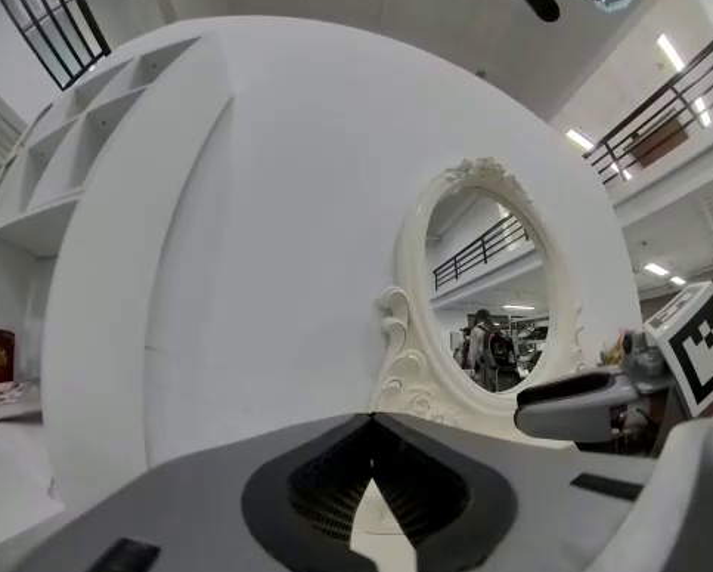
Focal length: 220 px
Seen from the camera, the point at x=368, y=330 lies at a depth of 46.7 cm.
In this image, the depth of the point at x=365, y=212 is roughly 54.7 cm.
In the comparison between the point at x=220, y=421 and the point at x=197, y=121, the closer to the camera is the point at x=220, y=421.
